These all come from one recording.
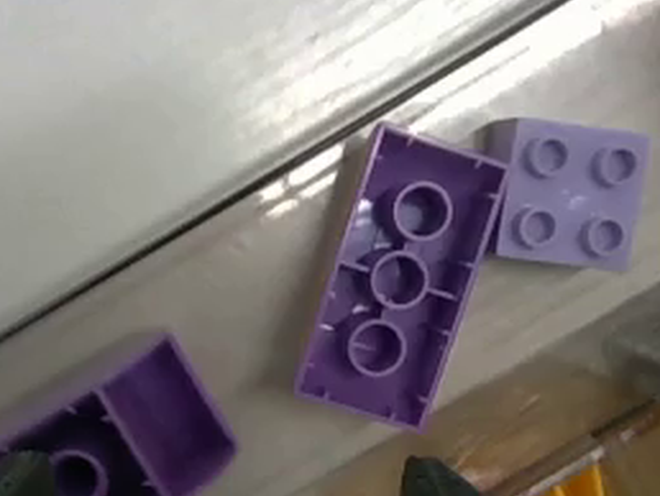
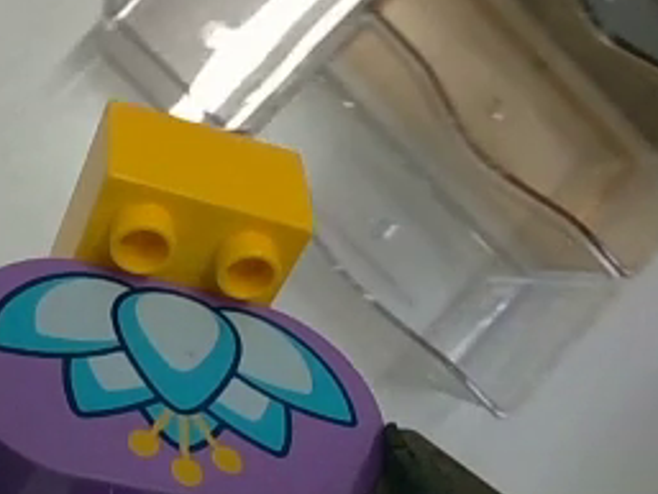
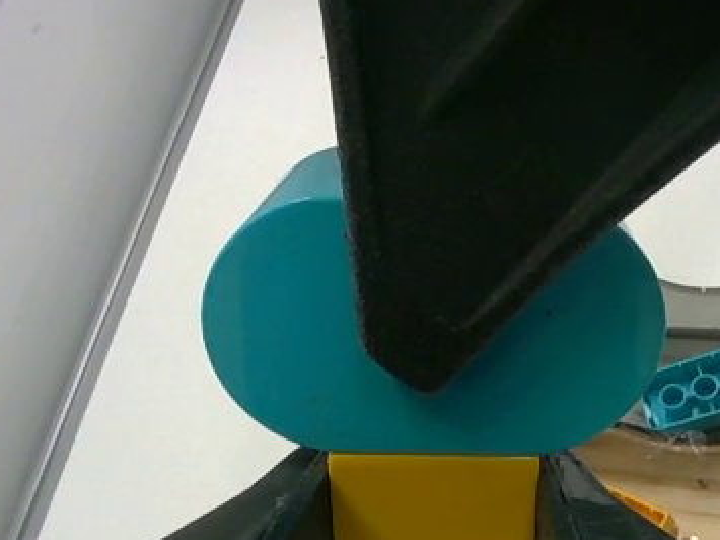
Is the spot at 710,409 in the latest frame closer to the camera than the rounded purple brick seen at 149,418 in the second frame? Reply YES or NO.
NO.

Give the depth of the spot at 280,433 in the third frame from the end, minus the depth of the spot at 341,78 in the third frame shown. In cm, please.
15.8cm.

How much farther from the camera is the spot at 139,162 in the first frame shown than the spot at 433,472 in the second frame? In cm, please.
11.4cm.

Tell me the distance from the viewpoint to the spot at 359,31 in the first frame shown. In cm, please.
24.3cm.

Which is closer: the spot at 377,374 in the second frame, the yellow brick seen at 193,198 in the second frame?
The yellow brick seen at 193,198 in the second frame.

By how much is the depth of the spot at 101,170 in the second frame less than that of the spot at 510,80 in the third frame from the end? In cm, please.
10.7cm.

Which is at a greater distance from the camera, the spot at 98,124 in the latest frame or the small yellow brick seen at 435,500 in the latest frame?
The spot at 98,124 in the latest frame.

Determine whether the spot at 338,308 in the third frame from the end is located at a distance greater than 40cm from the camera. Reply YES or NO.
NO.

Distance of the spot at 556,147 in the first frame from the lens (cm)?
22.8cm.

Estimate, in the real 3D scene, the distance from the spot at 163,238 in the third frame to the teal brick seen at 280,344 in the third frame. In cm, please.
58.0cm.

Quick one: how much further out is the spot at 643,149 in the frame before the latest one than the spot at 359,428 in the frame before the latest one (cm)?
36.2cm.

